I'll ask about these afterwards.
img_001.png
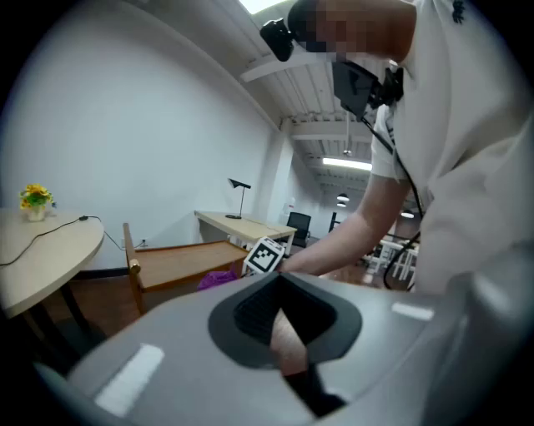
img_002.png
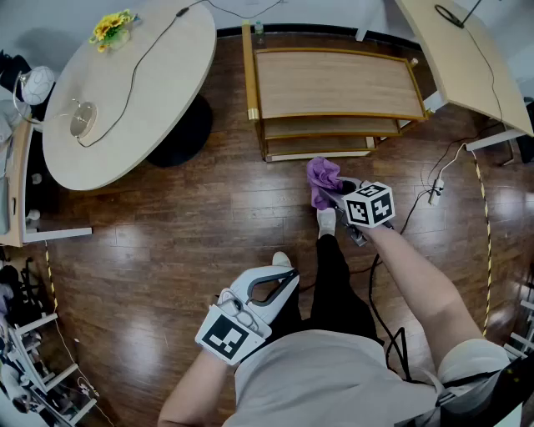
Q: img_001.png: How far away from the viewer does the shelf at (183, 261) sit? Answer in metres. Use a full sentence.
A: Relative to the camera, the shelf at (183, 261) sits at a depth of 0.49 m.
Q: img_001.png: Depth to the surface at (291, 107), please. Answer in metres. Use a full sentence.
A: The distance from the camera to the surface at (291, 107) is 1.87 m.
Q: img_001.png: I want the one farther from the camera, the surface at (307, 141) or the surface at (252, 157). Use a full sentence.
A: Of the pair the surface at (307, 141) and the surface at (252, 157), the one farther out is the surface at (307, 141).
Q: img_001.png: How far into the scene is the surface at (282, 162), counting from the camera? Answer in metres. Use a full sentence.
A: The distance between the lens and the surface at (282, 162) is 2.28 m.
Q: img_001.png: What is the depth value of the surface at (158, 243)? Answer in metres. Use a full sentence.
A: Looking through the camera, the surface at (158, 243) is about 1.09 m away.
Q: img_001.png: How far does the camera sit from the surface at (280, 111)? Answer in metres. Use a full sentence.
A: The range from the camera to the surface at (280, 111) is 1.99 m.
